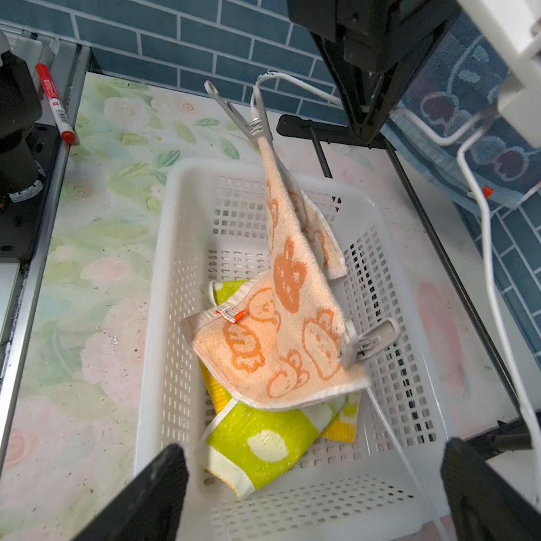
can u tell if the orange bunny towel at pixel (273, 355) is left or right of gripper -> left
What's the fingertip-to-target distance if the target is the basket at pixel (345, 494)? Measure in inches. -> 9.0in
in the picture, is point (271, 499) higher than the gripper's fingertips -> no
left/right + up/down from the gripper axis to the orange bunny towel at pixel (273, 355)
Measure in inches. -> left: 1.4in / down: 4.5in
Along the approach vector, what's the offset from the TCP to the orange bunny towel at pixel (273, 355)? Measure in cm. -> 18.0cm
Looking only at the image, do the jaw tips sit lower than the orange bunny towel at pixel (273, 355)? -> yes
